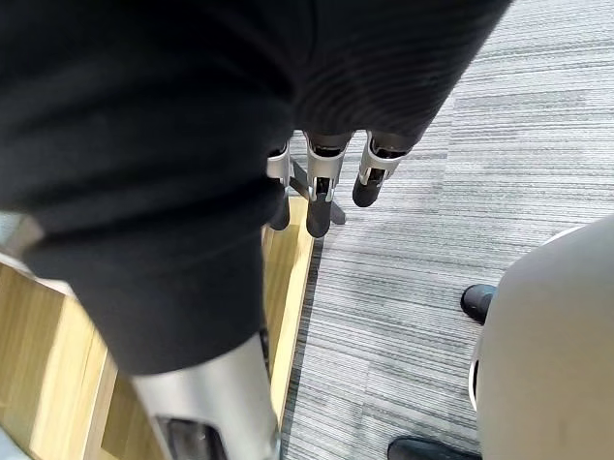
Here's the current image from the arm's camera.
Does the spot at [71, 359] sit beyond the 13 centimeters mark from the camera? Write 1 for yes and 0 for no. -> 1
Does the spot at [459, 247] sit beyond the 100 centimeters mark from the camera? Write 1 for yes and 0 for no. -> 0
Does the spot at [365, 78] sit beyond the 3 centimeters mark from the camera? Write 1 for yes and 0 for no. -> 1
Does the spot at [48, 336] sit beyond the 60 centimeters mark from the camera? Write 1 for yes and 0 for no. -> 0
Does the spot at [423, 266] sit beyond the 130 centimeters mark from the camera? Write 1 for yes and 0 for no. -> 0
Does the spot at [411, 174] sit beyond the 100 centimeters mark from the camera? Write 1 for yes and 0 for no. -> 0
